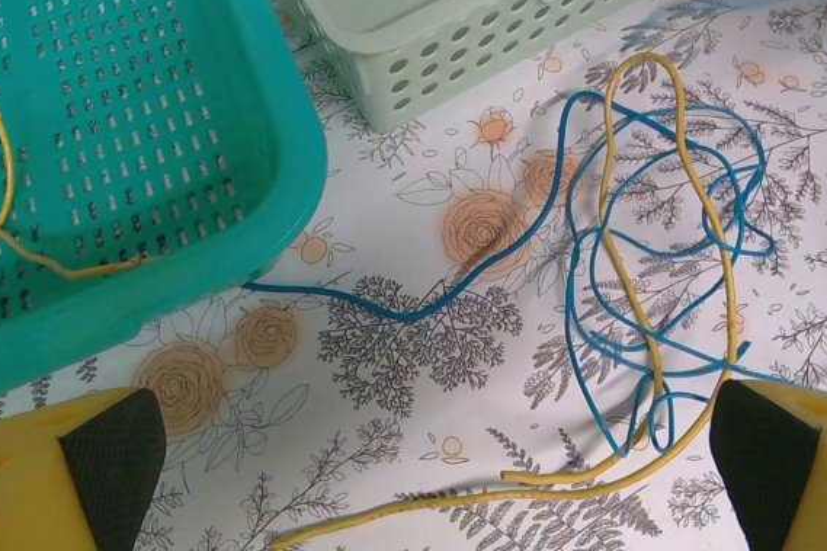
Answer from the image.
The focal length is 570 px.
how far do my fingers have to go to hit the white basket seen at (x=454, y=6), each way
(Unit: meters) Round it.
Answer: right by 0.01, up by 0.05, forward by 0.14
What lateral offset do the fingertips have to make up to be aligned with the teal basket seen at (x=147, y=89), in meters? Round it.
Answer: left by 0.15
what's the forward distance to the teal basket seen at (x=147, y=89) from the fingertips along the approach axis
(Unit: meters) Round it. Leave out the unit.
Answer: 0.22
